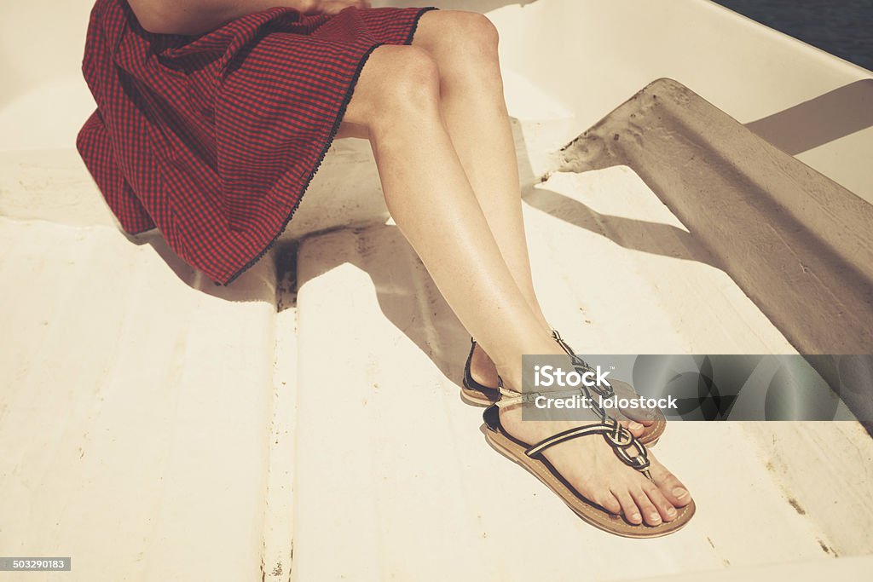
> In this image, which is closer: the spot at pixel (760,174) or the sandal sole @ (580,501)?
sandal sole @ (580,501)
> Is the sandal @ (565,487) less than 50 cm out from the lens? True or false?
False.
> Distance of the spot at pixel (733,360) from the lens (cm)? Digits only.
90
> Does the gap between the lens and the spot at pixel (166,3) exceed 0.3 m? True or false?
True.
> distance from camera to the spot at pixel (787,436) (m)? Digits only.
0.81
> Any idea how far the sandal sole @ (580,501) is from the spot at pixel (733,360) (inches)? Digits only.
12
